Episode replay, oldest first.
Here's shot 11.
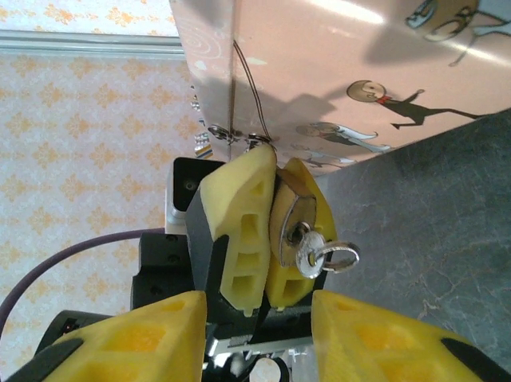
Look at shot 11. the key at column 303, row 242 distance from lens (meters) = 0.110
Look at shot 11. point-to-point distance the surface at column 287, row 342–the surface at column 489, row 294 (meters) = 0.094
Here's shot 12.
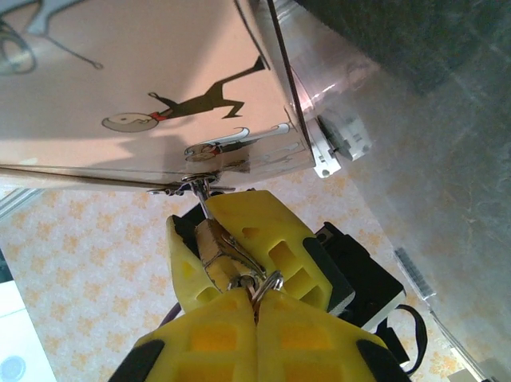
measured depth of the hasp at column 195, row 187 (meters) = 0.152
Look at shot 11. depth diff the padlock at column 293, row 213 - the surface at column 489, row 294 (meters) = -0.032
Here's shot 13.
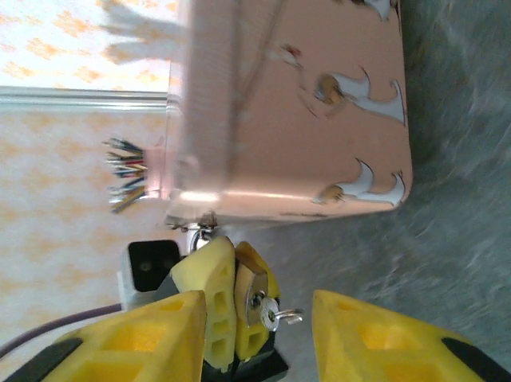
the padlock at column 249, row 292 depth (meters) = 0.153
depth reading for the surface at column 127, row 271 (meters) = 0.224
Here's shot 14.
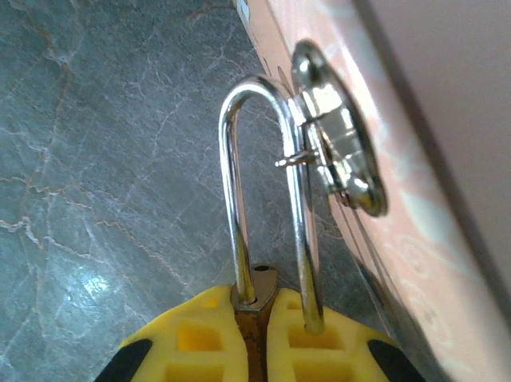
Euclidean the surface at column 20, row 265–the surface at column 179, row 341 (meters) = 0.094
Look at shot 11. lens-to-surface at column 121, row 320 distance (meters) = 0.072
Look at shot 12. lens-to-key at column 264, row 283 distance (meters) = 0.094
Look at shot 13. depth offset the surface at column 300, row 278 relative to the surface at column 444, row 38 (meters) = 0.140
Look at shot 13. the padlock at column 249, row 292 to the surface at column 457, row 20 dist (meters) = 0.146
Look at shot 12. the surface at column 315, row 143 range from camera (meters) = 0.494
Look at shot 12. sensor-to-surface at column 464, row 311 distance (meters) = 0.293
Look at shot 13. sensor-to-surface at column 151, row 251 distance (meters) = 0.239
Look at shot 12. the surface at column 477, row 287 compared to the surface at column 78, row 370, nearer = surface at column 477, row 287
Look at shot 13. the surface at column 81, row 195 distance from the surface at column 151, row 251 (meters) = 0.552
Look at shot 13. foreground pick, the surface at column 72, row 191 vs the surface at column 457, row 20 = surface at column 457, row 20
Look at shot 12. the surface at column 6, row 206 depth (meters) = 0.877
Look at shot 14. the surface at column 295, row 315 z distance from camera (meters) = 0.074
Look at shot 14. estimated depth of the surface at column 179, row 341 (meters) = 0.066
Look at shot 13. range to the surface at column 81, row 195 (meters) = 0.692
